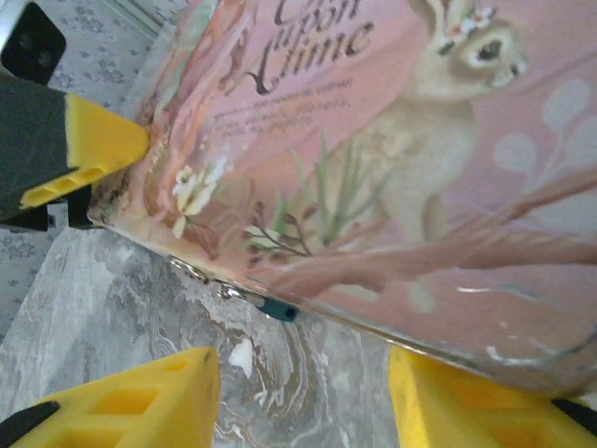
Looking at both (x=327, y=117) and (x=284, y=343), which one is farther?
(x=284, y=343)

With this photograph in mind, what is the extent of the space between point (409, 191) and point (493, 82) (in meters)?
0.026

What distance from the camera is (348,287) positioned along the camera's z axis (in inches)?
3.00

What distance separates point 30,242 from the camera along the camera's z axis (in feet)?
1.989

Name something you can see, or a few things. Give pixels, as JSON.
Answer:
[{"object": "tiny teal padlock", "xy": [278, 310]}]

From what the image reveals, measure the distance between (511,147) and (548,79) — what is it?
13mm

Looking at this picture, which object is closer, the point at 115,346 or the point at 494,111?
the point at 494,111

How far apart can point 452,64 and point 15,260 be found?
0.729 metres

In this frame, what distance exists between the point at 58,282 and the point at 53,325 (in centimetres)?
7.2

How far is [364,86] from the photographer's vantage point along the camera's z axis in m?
0.092

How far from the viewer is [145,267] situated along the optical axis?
0.327 meters

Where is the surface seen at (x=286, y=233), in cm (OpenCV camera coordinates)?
(-0.3, 0.2, 9.1)

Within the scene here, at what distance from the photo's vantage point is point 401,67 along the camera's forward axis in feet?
0.281

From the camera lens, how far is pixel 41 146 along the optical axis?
6.23 inches

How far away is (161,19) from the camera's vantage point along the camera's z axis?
684 mm

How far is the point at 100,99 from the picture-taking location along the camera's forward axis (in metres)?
0.661

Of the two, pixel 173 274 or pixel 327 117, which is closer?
pixel 327 117

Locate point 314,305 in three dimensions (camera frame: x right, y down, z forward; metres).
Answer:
(0.003, 0.018, 0.083)
